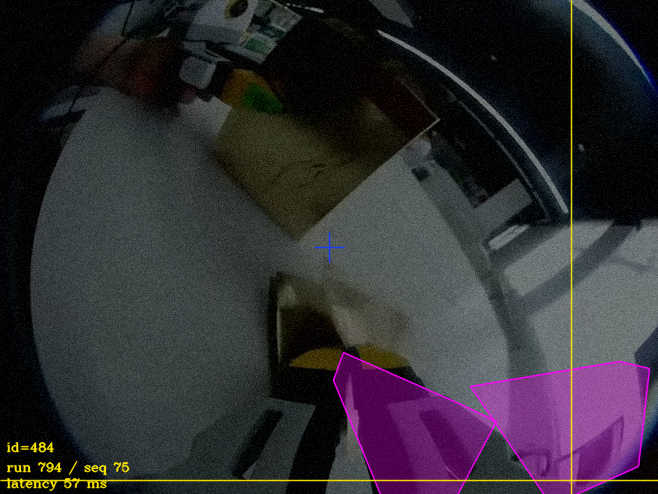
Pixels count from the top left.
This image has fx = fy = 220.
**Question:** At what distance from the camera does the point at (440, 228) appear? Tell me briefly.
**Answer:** Its depth is about 77.5 cm.

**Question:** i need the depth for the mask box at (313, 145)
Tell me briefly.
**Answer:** The camera is 14.4 cm from the mask box at (313, 145).

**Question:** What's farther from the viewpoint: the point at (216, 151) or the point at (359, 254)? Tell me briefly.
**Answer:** The farther one is the point at (359, 254).

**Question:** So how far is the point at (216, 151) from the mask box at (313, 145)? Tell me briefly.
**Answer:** Best guess: 10.3 cm.

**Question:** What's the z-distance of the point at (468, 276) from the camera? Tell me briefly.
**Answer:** Somewhere near 74.8 cm.

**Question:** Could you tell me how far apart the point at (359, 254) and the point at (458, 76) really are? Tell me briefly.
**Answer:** About 452.8 cm, straight-line.

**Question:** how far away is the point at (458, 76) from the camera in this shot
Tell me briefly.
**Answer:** It's about 272.2 cm away.

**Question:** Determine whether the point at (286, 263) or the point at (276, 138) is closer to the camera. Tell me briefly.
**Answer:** That would be the point at (276, 138).

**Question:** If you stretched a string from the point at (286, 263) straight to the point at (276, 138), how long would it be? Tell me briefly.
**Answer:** Straight line: 10.1 cm.

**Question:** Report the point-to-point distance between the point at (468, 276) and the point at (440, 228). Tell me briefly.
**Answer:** The distance is about 21.6 cm.

